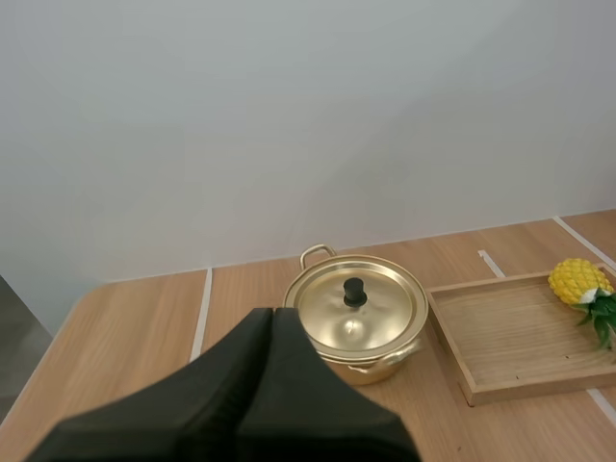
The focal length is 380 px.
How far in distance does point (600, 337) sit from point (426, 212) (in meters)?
0.290

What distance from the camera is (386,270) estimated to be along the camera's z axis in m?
0.486

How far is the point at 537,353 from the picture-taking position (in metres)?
0.431

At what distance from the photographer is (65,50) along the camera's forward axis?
442 mm

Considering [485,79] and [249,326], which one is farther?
[485,79]

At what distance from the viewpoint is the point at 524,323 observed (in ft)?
1.531

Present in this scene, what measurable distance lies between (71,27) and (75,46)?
2.0cm

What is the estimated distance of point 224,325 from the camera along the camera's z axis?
532 mm

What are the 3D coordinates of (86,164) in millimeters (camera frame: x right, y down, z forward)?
(-322, -91, 522)

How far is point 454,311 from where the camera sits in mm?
496

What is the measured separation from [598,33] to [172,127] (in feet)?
1.916

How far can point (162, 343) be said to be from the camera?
0.519m

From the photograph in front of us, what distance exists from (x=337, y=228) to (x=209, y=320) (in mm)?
248

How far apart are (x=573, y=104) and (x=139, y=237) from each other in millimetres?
694

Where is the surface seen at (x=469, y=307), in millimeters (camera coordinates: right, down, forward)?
(207, 106, 498)

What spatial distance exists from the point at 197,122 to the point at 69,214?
0.252m

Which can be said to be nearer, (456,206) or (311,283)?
(311,283)

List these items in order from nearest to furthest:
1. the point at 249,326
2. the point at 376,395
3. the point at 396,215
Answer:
the point at 249,326, the point at 376,395, the point at 396,215

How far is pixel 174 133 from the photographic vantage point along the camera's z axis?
51.1 cm

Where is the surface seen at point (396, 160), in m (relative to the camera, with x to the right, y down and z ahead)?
(0.123, -0.103, 0.567)

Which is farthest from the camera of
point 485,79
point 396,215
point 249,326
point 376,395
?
point 396,215

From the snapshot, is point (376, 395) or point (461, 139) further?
point (461, 139)

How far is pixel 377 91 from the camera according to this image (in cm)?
50.7
